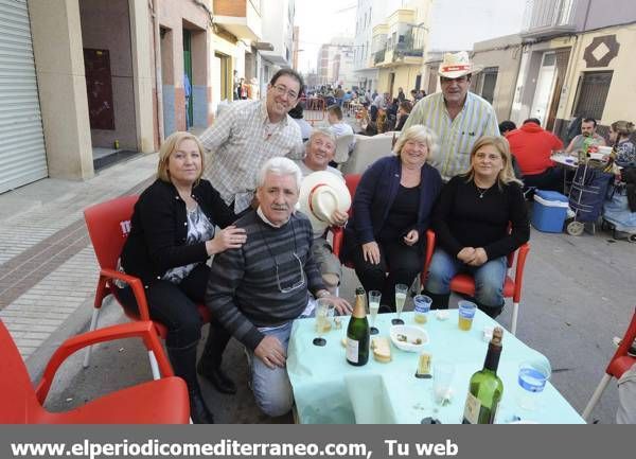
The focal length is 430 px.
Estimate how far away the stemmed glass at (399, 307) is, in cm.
211.5
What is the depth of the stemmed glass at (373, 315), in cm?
202.5
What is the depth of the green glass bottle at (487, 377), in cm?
131.5
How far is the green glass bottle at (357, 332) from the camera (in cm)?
170.1
